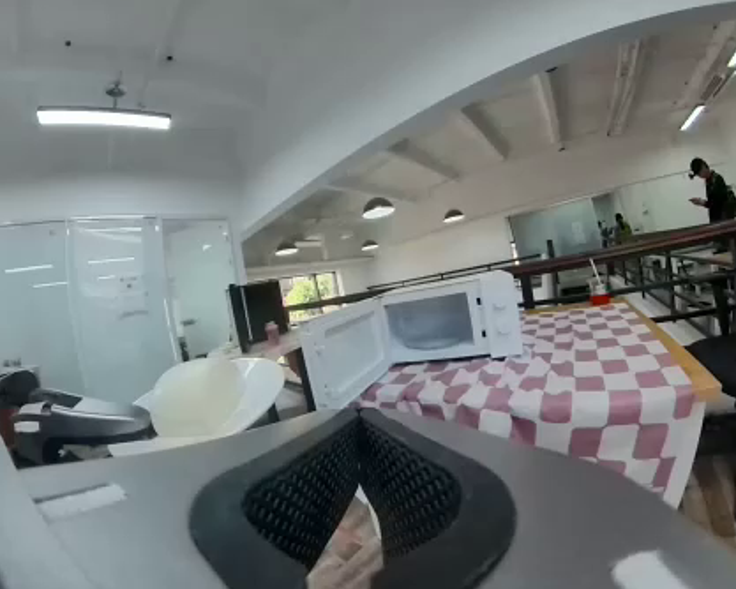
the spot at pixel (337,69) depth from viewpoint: 2.0 metres
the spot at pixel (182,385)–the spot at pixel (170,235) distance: 3.6 metres
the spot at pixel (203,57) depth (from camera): 1.9 metres
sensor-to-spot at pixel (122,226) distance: 2.4 metres
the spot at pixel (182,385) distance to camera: 0.2 metres
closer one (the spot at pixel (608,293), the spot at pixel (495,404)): the spot at pixel (495,404)
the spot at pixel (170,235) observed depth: 2.8 metres
